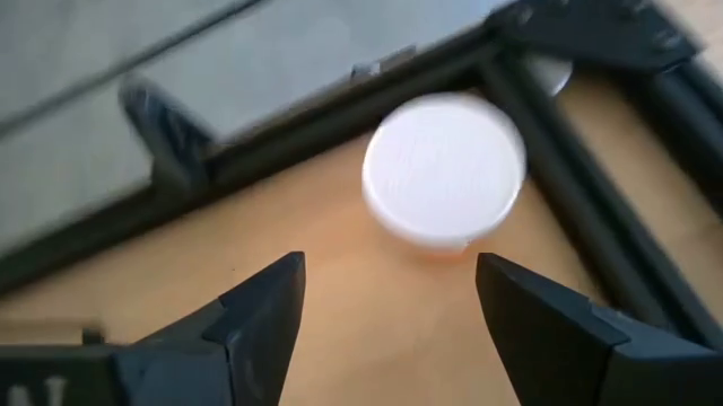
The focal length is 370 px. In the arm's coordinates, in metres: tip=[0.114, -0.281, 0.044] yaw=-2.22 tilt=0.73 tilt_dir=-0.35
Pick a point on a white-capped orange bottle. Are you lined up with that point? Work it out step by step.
White-capped orange bottle: pixel (443, 169)
Where the gripper would land if it went straight down: (415, 283)
Offset right in the picture ≈ 0.017 m
Offset up in the picture ≈ 0.024 m
Picture right, in the arm's axes = (cos(yaw), sin(yaw)) = (cos(-2.22), sin(-2.22)) = (-0.605, -0.797)
Picture up, in the arm's axes = (-sin(yaw), cos(yaw)) = (0.797, -0.605)
Move = offset right * picture right + offset up * picture up = 0.017 * (-0.605, -0.797) + 0.024 * (0.797, -0.605) = (0.009, -0.028) m
Target = tip + move = (0.114, -0.281) + (0.009, -0.028) = (0.123, -0.309) m
Distance to move = sqrt(0.009^2 + (-0.028)^2) = 0.029 m
Lined up (within 0.02 m)? 0.029 >= 0.02, so no
